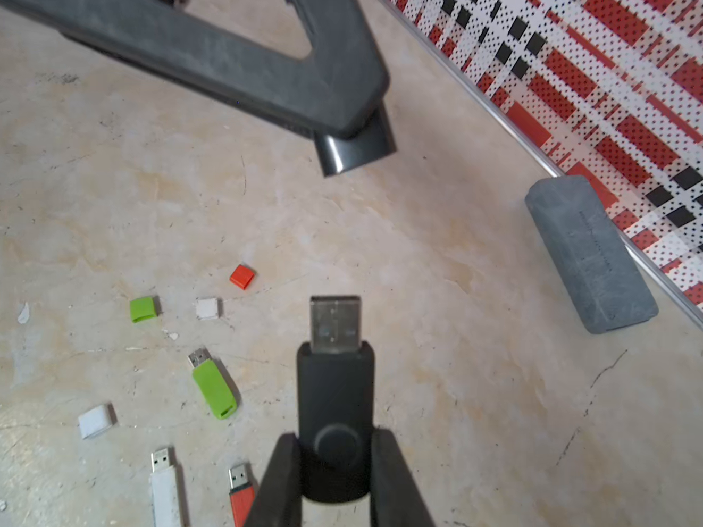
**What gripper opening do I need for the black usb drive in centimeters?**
1.8 centimetres.

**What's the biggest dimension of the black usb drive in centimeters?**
5.0 centimetres.

